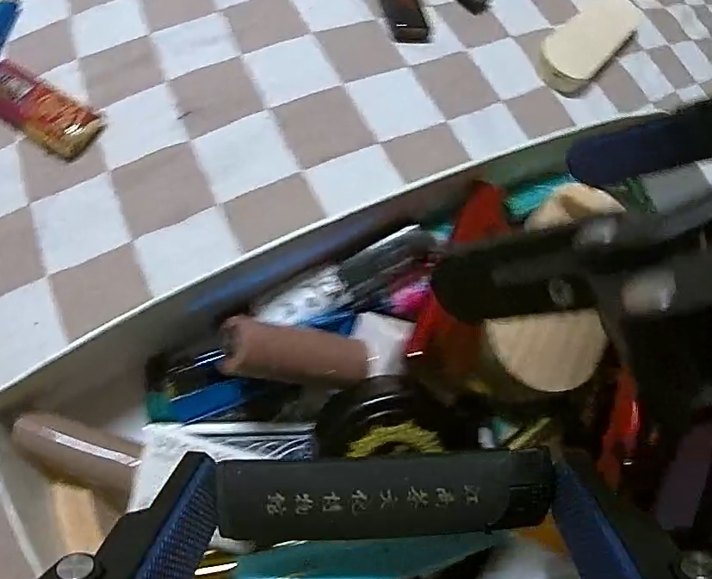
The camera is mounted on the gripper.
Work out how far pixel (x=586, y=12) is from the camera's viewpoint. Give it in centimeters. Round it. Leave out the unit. 29
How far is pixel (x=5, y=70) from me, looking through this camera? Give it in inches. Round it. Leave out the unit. 8
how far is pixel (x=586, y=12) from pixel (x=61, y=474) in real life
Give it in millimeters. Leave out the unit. 380
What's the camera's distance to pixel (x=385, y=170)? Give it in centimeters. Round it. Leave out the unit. 24
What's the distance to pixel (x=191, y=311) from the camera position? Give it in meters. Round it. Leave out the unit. 0.16
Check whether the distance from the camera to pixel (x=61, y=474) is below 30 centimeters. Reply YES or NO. YES.
